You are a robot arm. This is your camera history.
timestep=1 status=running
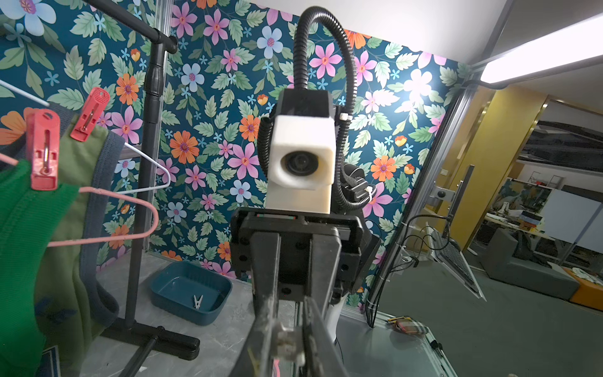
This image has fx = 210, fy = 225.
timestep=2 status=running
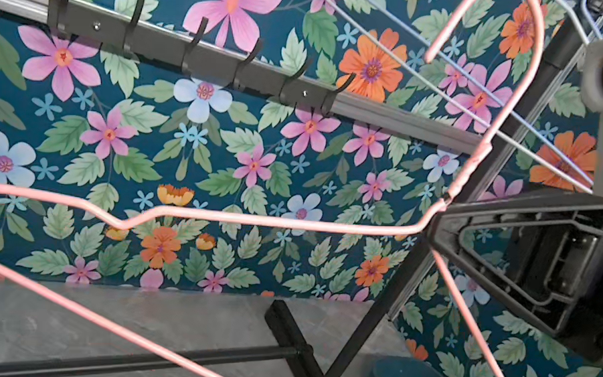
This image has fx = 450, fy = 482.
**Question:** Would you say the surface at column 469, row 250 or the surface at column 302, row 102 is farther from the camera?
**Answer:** The surface at column 302, row 102 is further away.

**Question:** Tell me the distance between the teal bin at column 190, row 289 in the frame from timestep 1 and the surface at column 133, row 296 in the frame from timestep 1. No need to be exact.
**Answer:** Just about 257 millimeters.

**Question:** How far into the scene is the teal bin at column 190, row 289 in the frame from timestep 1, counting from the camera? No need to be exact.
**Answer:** 771 millimeters or so.

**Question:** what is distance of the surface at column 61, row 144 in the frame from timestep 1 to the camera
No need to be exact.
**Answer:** That's 212 millimeters.

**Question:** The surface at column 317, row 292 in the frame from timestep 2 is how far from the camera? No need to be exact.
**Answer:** Maybe 989 millimeters.

